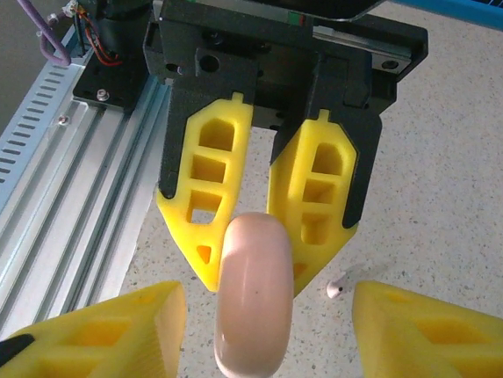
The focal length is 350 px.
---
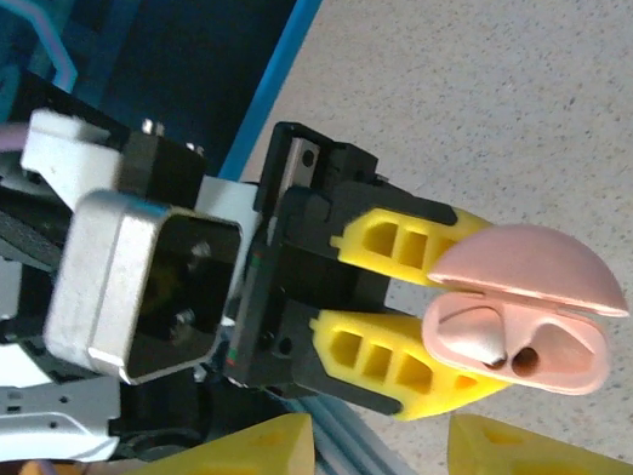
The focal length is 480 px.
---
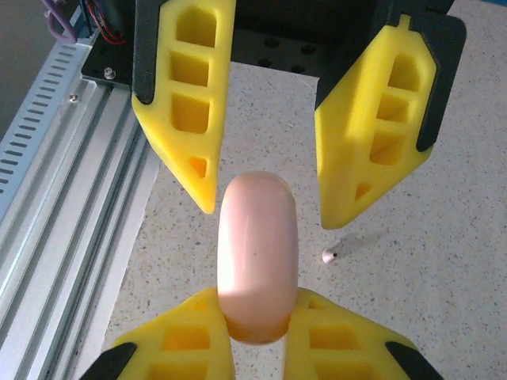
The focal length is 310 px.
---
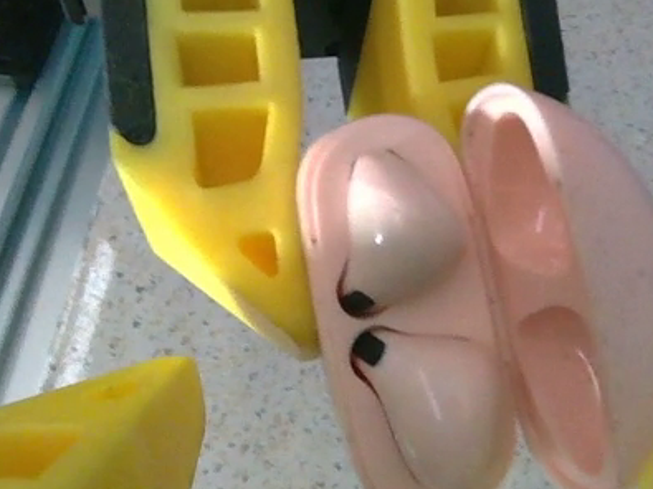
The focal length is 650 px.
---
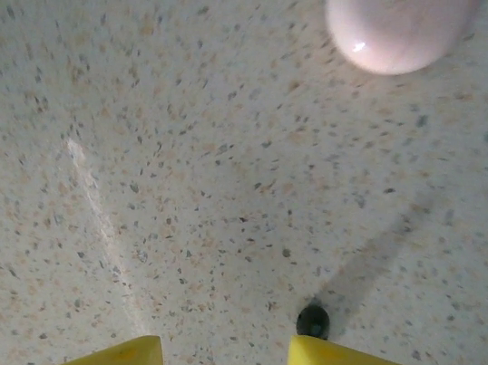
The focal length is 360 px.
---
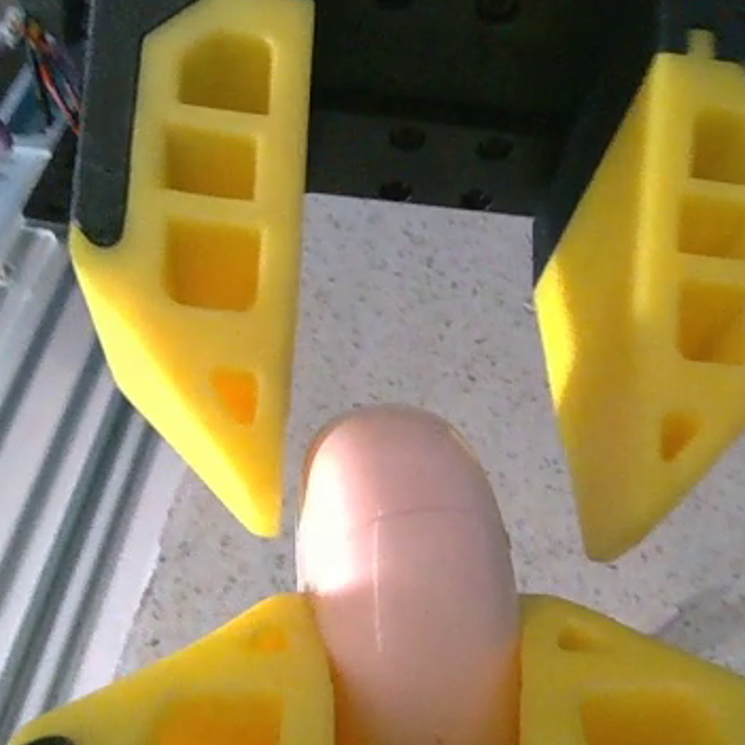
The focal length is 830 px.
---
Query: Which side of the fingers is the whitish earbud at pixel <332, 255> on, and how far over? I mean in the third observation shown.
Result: Relative to the jaws, the side-to-side position of the whitish earbud at pixel <332, 255> is 7.9 cm to the right.
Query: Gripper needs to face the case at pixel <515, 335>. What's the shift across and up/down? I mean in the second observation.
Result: Aligning the claw with the case at pixel <515, 335> in the gripper's own frame takes 3.5 cm to the right and 0.2 cm up.
